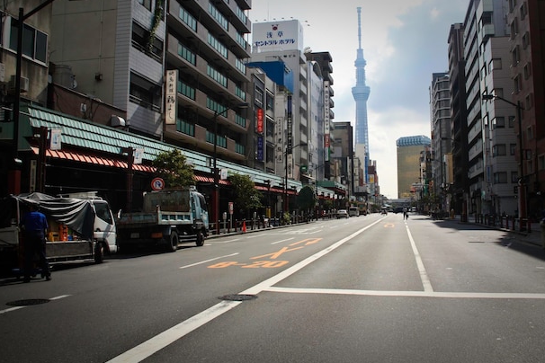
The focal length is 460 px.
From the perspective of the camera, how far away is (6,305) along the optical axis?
794 centimetres

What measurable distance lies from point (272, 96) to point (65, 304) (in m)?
58.5

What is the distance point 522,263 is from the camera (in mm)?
13606

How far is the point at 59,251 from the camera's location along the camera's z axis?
1316cm

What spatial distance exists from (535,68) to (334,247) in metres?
37.5

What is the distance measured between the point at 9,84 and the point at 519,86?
4946cm

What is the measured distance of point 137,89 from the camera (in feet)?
105

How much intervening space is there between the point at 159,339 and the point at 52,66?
2590 cm

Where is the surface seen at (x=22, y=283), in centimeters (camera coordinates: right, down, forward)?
(-586, 240, 1075)

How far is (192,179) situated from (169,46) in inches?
516

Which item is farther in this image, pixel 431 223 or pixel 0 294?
pixel 431 223

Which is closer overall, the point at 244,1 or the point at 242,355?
the point at 242,355

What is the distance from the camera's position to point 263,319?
6.70m

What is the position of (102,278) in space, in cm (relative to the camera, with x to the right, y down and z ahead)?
(-415, 239, 1123)

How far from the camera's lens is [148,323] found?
21.1ft

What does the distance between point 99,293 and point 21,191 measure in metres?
11.8

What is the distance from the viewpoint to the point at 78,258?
1406 cm

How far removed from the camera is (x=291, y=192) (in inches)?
2525

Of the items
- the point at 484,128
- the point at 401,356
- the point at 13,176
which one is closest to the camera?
the point at 401,356

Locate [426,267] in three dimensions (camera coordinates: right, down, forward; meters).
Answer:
(4.29, 2.39, 12.77)

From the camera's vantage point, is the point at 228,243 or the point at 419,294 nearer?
the point at 419,294

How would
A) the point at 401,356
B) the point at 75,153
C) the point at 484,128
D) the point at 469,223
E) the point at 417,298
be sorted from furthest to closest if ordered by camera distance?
1. the point at 484,128
2. the point at 469,223
3. the point at 75,153
4. the point at 417,298
5. the point at 401,356

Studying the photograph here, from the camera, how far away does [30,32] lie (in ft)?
70.2
